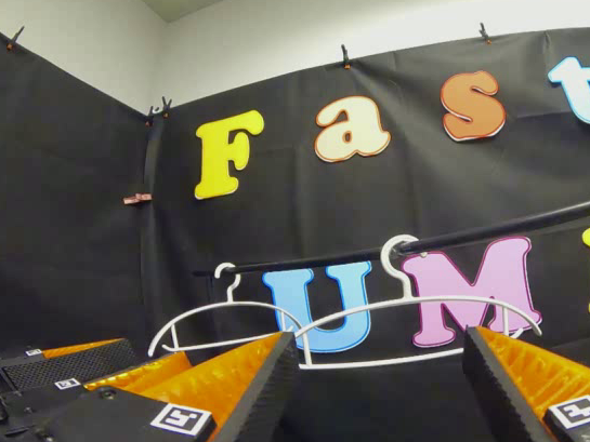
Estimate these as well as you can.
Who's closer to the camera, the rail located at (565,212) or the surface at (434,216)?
The rail located at (565,212) is nearer.
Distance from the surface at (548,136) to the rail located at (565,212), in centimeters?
Approximately 73.6 cm.
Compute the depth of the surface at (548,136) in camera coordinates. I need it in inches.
Around 30.5 in.
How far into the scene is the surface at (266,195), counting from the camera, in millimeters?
That's 1042 mm.
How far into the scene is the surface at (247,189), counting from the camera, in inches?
Close to 42.1 in.
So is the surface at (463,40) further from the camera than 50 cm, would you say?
yes
